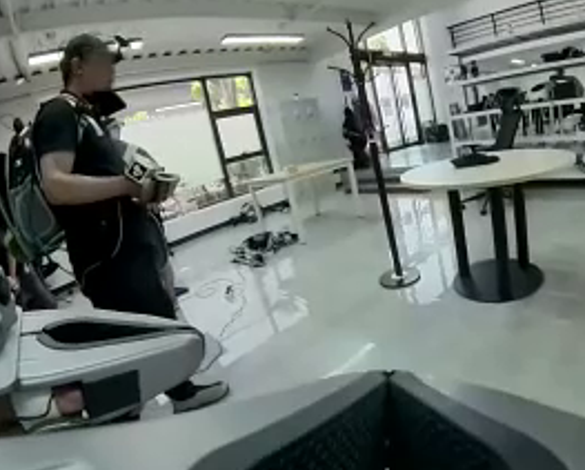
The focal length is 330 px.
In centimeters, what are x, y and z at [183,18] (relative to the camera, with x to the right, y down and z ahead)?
(-127.4, -225.5, 331.6)

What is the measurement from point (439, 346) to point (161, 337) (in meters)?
1.500

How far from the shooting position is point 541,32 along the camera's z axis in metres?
2.478

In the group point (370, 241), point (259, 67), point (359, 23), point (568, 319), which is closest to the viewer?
point (568, 319)

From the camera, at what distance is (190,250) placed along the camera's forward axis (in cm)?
477.0

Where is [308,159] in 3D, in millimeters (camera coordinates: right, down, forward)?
(246, -1339, 5941)

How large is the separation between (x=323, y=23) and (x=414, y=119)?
270.3 centimetres

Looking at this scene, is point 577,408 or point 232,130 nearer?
point 577,408

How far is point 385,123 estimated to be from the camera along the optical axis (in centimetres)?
566.8

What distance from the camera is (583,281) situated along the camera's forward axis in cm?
136.2

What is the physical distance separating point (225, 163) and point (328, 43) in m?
2.733

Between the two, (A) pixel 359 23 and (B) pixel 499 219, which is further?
(A) pixel 359 23

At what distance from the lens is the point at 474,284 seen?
1.760 metres

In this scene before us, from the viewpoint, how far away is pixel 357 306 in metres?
2.027

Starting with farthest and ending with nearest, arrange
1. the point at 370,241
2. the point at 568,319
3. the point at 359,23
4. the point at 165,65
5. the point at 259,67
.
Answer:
1. the point at 259,67
2. the point at 165,65
3. the point at 359,23
4. the point at 370,241
5. the point at 568,319

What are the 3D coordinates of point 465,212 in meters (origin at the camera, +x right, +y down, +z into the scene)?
(1.709, -0.220, 3.027)

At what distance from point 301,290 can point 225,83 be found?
461.8cm

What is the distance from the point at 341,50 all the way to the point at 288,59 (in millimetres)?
1062

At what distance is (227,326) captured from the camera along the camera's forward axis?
230.7 centimetres

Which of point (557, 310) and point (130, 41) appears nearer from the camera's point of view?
point (557, 310)

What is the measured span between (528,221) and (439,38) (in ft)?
16.316

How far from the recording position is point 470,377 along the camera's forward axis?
1.159 meters

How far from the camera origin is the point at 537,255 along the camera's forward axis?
1.805m
